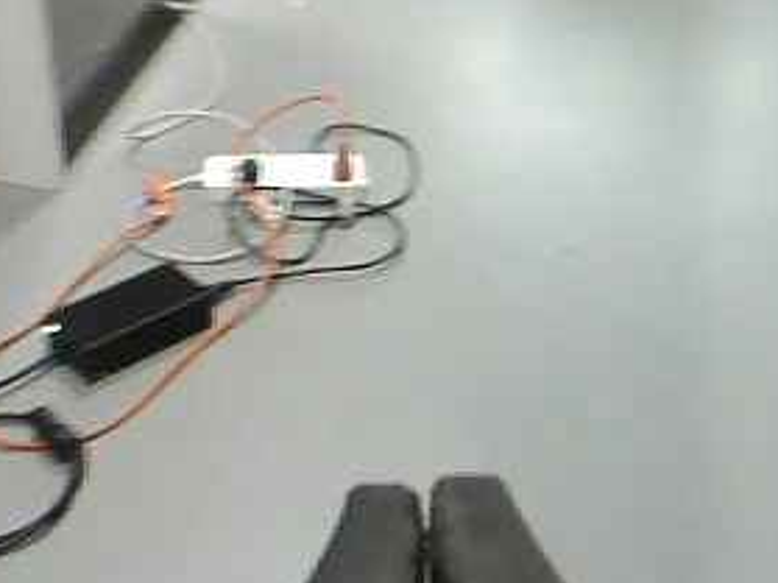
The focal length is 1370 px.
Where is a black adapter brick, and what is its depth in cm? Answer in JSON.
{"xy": [154, 311], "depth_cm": 155.8}
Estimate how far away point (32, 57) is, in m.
1.760
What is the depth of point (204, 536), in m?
1.340
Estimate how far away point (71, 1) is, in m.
1.821
